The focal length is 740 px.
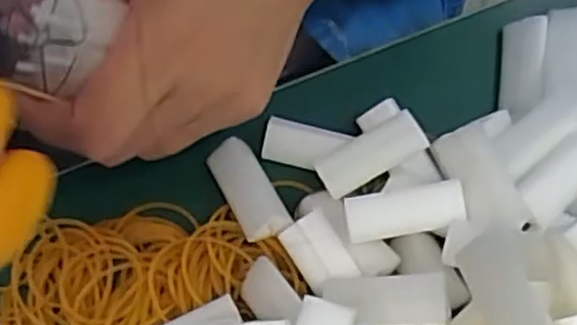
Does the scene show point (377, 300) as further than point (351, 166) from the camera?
No

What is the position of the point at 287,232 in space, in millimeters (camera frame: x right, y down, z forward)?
(-1, 29, 302)

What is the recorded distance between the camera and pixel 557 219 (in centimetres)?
29.7

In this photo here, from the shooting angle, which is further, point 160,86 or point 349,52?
point 349,52

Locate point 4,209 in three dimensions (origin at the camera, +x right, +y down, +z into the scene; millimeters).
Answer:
(-73, 12, 183)

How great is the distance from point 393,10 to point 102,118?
260 mm

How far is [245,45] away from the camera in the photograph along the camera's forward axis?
0.845ft

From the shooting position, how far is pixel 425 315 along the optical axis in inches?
10.51

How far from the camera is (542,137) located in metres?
0.312

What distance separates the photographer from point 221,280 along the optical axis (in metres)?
0.302

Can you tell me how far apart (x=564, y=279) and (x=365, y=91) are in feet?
0.429

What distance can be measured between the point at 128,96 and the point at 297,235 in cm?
10.1

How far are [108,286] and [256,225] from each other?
0.217 ft

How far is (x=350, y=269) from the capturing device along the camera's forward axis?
0.294m

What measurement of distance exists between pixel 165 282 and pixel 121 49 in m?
0.103

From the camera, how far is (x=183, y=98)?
0.797ft

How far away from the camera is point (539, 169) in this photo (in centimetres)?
30.2

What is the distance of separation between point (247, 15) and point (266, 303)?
10.8cm

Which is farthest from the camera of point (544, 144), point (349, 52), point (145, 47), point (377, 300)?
point (349, 52)

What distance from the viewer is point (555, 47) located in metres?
0.341

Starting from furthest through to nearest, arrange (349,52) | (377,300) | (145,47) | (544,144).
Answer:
1. (349,52)
2. (544,144)
3. (377,300)
4. (145,47)

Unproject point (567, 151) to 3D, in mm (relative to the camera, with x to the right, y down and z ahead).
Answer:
(111, -4, 305)

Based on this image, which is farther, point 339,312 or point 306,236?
point 306,236
